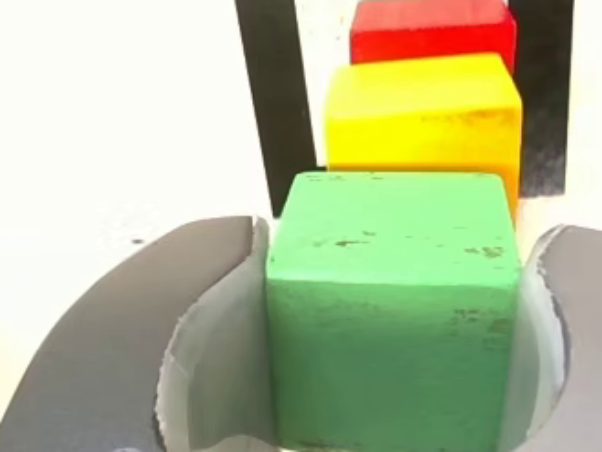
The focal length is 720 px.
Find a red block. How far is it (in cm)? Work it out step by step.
Pixel: (443, 24)
Edges: (354, 24), (515, 33)
Size in the image = √((515 - 354)² + (33 - 24)²) = 161 px
True size ≈ 3.9 cm
Depth = focal length · true size / size in the image = 720 · 3.9 / 161 = 17.4 cm
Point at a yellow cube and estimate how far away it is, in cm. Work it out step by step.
Pixel: (447, 112)
Edges: (326, 135), (520, 135)
Size in the image = 520 - 326 = 194 px
True size ≈ 3.8 cm
Depth = focal length · true size / size in the image = 720 · 3.8 / 194 = 14.1 cm
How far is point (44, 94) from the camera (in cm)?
23.6
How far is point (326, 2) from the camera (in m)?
0.207
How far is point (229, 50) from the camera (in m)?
0.218
